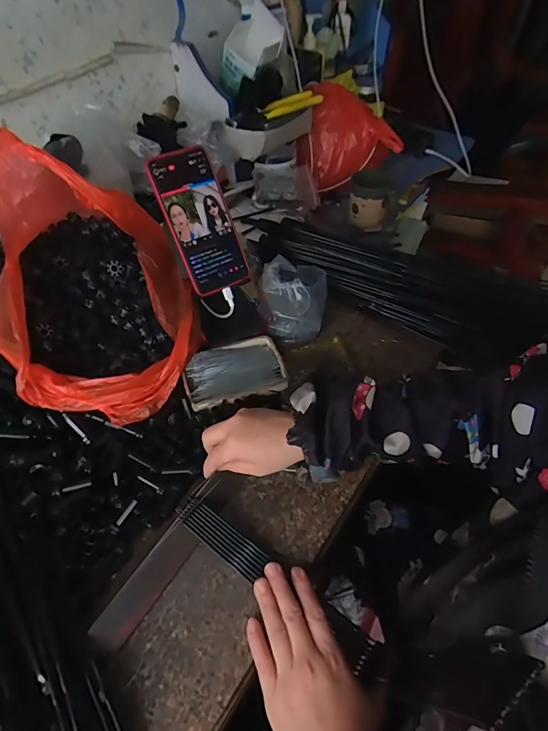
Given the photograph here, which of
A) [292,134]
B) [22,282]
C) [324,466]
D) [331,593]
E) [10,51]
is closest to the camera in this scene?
[324,466]

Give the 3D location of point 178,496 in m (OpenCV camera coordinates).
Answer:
(-0.103, 0.141, 0.420)

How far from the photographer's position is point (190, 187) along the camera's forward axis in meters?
0.461

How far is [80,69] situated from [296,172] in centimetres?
40.1

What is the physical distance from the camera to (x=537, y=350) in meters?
0.345

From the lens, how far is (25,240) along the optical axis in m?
0.458

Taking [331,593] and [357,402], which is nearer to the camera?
[357,402]

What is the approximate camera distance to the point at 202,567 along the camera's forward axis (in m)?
0.393

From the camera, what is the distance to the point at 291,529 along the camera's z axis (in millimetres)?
413

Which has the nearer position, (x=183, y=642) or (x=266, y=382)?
(x=183, y=642)

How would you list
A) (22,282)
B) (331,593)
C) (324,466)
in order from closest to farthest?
(324,466), (22,282), (331,593)

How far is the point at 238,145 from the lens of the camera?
2.378 feet

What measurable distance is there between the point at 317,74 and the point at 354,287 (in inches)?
25.60

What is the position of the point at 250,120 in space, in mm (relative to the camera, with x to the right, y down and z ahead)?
(-45, -474, 751)

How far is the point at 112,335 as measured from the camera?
47.3 centimetres

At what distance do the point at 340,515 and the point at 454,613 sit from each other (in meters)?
0.155

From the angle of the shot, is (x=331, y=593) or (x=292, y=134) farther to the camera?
(x=331, y=593)

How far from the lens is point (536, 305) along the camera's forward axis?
552 millimetres

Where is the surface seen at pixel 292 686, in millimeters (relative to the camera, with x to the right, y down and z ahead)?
(15, 260, 315)

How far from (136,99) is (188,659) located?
85.3 centimetres

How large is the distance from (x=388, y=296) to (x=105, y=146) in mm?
474

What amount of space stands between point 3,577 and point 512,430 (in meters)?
0.460

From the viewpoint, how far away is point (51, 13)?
0.552 meters
